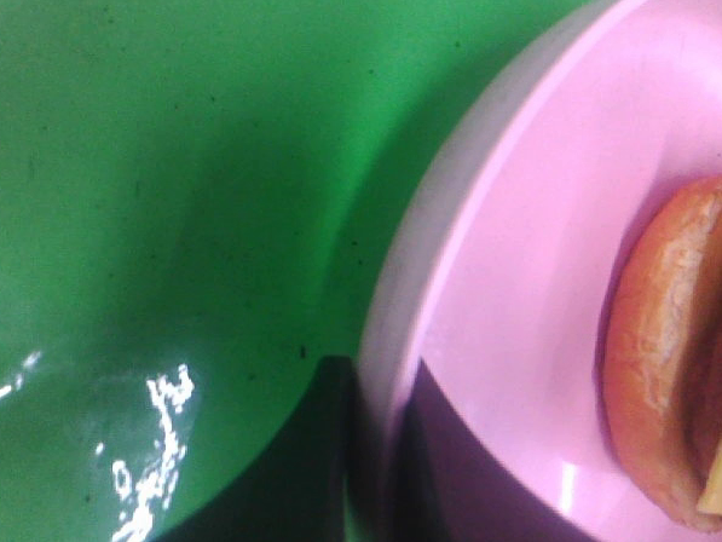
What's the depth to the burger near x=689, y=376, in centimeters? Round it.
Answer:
15
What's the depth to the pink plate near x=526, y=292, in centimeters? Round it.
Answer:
15
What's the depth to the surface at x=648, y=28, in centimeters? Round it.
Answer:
14
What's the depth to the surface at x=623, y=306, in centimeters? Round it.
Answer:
16
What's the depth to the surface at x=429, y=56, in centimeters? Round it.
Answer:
16
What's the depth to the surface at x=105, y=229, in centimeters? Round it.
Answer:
13
